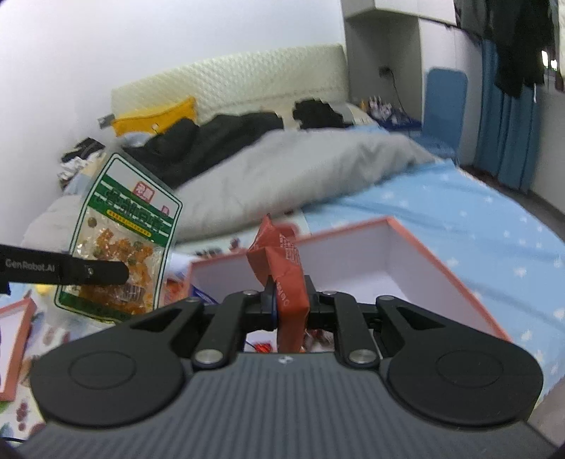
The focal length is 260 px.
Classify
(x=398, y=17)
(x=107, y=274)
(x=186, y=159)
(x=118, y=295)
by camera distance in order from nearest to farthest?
(x=107, y=274) → (x=118, y=295) → (x=186, y=159) → (x=398, y=17)

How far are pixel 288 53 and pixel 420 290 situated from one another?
1862mm

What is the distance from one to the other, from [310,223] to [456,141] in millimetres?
1357

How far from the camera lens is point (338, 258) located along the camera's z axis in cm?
43.5

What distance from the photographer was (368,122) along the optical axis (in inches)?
57.28

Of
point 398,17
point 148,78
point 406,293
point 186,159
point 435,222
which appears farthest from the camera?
point 148,78

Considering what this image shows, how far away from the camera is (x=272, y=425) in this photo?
1.43 inches

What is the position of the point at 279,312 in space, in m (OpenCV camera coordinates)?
(-0.003, 0.035, 0.095)

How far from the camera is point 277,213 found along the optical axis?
64.9cm

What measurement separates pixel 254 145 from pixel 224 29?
1.394m

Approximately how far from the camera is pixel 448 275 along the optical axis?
283mm

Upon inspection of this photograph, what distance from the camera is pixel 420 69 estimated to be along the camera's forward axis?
1455 millimetres

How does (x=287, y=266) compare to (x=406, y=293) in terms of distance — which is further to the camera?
(x=406, y=293)

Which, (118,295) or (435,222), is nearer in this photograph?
(118,295)

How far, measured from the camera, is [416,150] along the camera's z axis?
31.36 inches

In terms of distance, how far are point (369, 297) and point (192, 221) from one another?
0.433 meters

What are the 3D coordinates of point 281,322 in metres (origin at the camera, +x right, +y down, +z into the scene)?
(-0.002, 0.040, 0.097)

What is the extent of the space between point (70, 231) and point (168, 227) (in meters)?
0.680

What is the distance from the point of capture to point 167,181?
2.364 ft

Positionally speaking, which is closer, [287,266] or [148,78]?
[287,266]

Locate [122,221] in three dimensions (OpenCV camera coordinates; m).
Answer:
(-0.138, 0.001, 0.190)

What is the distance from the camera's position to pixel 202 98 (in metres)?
1.689

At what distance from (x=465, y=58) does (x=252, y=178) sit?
200.9 cm
